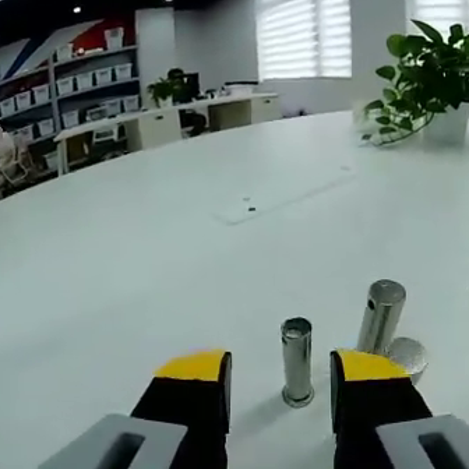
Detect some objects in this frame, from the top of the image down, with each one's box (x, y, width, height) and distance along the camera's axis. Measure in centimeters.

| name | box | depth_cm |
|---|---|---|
| white storage box | [105, 28, 19, 24] | 367.0 |
| white storage box | [95, 67, 18, 18] | 387.4 |
| white storage box | [75, 71, 19, 20] | 370.8 |
| white storage box | [57, 77, 18, 19] | 352.6 |
| white storage box | [34, 85, 16, 20] | 335.3 |
| white desk | [54, 94, 228, 80] | 257.2 |
| white storage box | [121, 95, 19, 18] | 432.7 |
| white storage box | [102, 99, 21, 18] | 416.6 |
| silver metal cylinder | [356, 279, 50, 76] | 13.2 |
| silver metal cylinder | [281, 317, 33, 91] | 14.1 |

